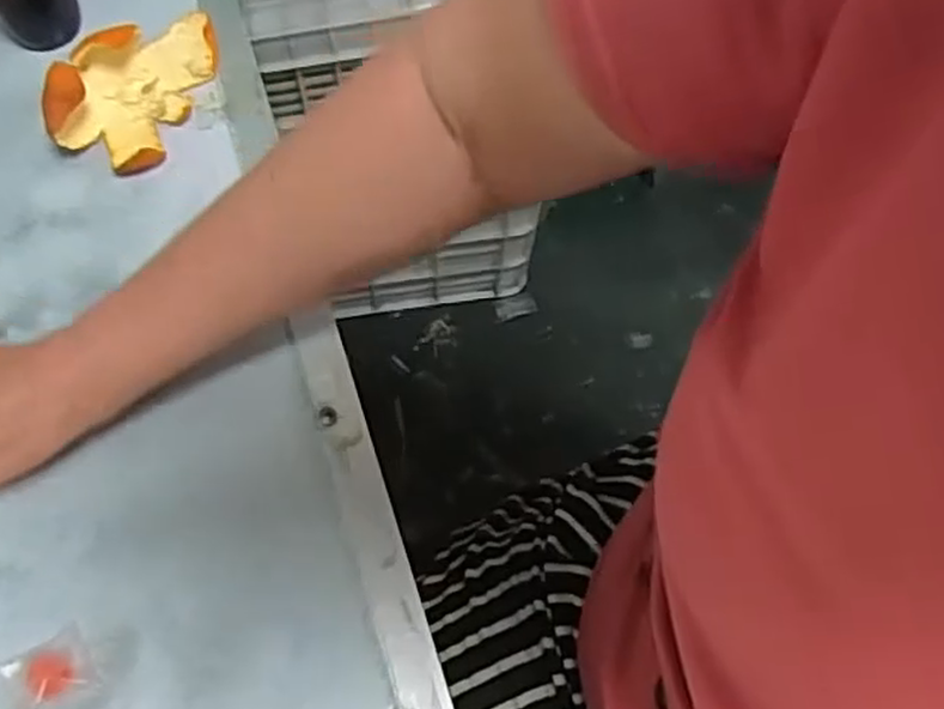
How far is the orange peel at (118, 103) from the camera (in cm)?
51.7
